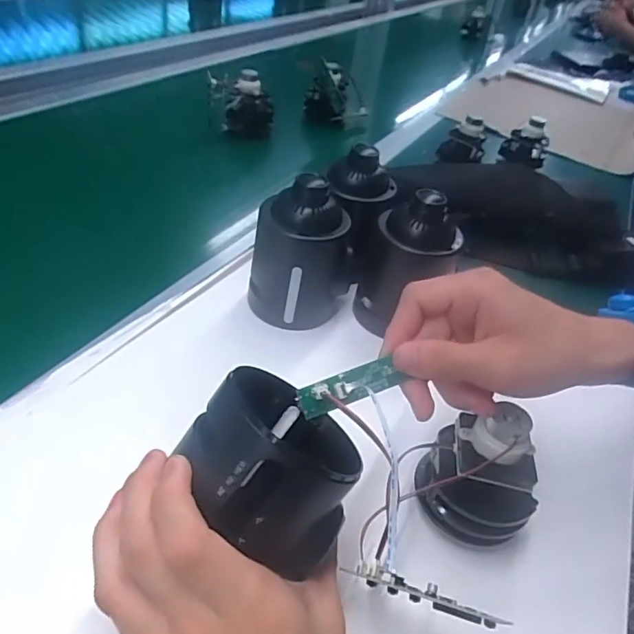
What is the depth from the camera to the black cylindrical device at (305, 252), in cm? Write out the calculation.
Edges: (313, 173), (292, 329)
Physical size parallel to the image plane: about 13.0 cm
Size in pixels = sqrt((313 - 292)^2 + (329 - 173)^2) = 157 px
Focal length: about 510 px
Depth = focal length * physical size / size in pixels = 510 * 13.0 / 157 = 42.2 cm
